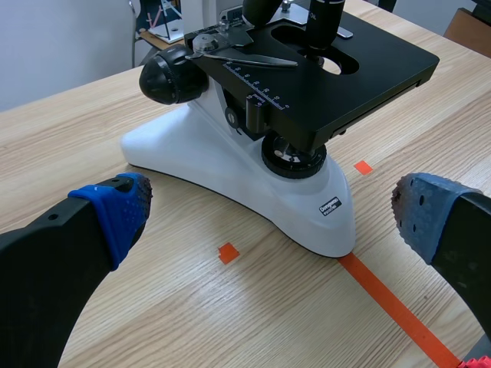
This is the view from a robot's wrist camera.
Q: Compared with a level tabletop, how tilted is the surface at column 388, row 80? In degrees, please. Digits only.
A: 3
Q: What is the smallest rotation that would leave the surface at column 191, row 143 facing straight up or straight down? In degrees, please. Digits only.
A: 24
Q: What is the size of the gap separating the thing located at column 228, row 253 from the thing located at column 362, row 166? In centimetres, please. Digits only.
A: 20
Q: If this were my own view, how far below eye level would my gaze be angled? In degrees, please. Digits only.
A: 52
